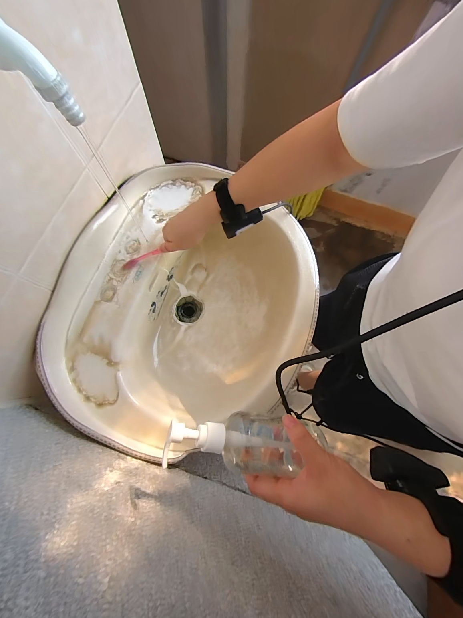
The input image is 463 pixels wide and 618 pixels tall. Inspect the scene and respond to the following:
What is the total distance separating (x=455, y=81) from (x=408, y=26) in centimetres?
92.9

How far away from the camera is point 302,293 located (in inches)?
18.31

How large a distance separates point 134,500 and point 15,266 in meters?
0.339

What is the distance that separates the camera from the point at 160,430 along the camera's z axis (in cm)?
39.7

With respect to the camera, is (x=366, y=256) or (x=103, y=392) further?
(x=366, y=256)

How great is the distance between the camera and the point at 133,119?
43.1 cm

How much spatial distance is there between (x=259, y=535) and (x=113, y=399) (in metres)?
0.291

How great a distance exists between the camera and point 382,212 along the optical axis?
4.384ft

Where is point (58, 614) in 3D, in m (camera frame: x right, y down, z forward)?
(-0.109, 0.193, 0.148)

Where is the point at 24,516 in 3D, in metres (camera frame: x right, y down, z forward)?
(-0.180, 0.180, 0.204)

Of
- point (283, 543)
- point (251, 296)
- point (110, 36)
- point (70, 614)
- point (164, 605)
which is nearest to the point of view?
point (70, 614)

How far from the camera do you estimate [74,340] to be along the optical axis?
1.379 feet

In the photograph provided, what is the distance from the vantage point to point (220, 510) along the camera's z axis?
31.9cm

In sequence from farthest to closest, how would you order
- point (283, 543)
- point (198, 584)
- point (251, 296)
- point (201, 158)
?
point (201, 158) → point (251, 296) → point (283, 543) → point (198, 584)

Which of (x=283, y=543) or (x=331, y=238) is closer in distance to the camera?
(x=283, y=543)

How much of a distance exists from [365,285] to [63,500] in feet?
1.599

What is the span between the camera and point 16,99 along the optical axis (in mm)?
242

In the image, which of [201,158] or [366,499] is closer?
[366,499]

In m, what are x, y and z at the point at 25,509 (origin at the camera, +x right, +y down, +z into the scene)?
(-0.186, 0.181, 0.213)

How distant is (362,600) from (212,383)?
34.5 centimetres

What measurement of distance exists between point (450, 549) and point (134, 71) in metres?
0.711

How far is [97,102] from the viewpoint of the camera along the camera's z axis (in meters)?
0.356

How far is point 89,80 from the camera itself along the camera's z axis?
0.329m
